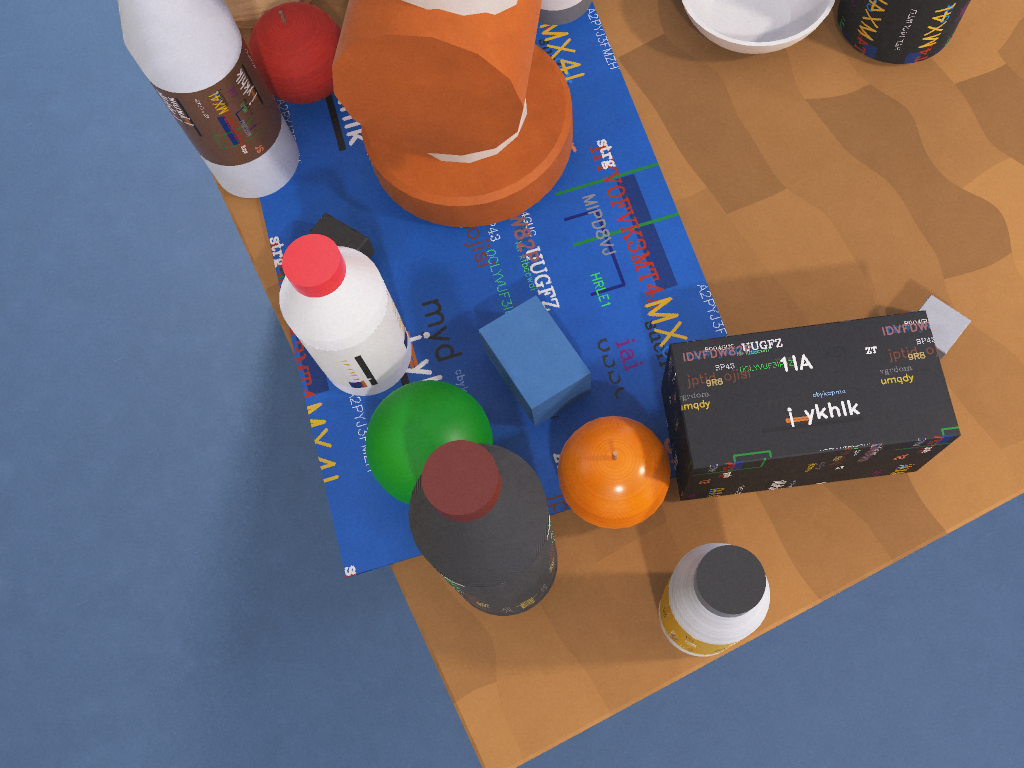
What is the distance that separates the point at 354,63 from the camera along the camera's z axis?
503 millimetres

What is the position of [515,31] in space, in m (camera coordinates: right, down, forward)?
(0.002, -0.185, 0.504)

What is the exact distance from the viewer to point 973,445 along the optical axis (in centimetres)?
56.1

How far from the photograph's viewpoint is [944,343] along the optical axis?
0.555 meters

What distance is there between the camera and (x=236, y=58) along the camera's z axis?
551mm

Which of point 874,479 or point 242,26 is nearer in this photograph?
point 874,479

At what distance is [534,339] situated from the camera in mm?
565

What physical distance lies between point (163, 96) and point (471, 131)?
0.182 meters

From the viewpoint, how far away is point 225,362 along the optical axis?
54.28 inches

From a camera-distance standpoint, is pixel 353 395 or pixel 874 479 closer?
pixel 874 479

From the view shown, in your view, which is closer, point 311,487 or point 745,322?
point 745,322

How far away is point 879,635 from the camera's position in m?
1.182

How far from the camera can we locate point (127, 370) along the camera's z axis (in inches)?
54.61

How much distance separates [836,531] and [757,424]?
0.102m

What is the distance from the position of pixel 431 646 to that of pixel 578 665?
84 mm

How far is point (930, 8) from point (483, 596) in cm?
45.2

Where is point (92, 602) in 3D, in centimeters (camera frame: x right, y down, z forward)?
(-55.6, 29.0, 127.5)
